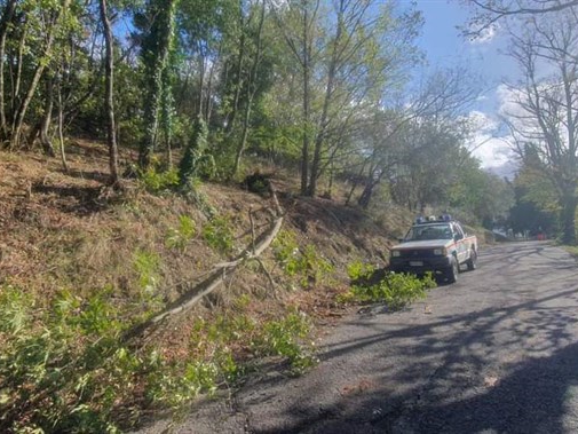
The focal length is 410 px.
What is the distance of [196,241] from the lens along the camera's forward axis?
8634 millimetres

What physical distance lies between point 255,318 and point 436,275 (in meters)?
6.57

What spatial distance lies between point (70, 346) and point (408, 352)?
416cm

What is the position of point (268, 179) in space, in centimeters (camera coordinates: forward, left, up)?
(1555, 75, 142)

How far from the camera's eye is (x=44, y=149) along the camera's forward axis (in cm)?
1112

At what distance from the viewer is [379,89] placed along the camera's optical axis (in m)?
17.2

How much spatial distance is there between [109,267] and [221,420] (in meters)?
3.72

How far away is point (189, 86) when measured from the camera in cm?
2178

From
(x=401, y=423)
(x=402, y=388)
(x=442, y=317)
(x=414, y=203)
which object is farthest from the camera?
(x=414, y=203)

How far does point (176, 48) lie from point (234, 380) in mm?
11364

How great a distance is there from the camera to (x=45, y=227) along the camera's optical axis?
7021 mm

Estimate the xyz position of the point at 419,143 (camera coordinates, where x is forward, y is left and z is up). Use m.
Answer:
(20.72, -6.62, 3.70)

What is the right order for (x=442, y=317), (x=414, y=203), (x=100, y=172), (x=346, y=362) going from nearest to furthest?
(x=346, y=362), (x=442, y=317), (x=100, y=172), (x=414, y=203)

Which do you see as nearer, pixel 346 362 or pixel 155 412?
pixel 155 412

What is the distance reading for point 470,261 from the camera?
14.6 m

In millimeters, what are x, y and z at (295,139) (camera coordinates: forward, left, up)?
(18201, -325, 3426)

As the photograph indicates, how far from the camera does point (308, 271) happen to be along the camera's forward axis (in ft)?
35.6

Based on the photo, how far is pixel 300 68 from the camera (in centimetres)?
1793

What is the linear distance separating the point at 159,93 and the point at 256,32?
26.1 feet

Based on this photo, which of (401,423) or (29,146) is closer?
(401,423)

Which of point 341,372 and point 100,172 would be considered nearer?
point 341,372

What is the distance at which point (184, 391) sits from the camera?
4088 millimetres

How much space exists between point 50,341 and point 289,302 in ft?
17.4
